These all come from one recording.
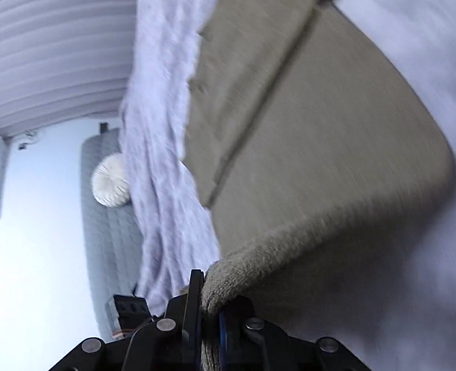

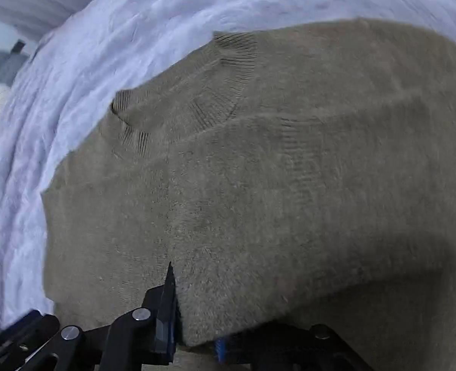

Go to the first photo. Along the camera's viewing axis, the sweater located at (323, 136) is 17.1 centimeters out.
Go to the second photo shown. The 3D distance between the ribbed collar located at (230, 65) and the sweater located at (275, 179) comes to 10.5 centimeters.
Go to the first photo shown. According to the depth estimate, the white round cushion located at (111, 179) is 146.0 centimeters from the camera.
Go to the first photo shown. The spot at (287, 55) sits 19.5 centimeters from the camera.
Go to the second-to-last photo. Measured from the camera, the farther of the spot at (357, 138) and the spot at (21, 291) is the spot at (21, 291).
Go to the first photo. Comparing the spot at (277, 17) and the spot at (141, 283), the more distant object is the spot at (141, 283).
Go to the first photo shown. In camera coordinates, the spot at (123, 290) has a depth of 122.9 centimeters.
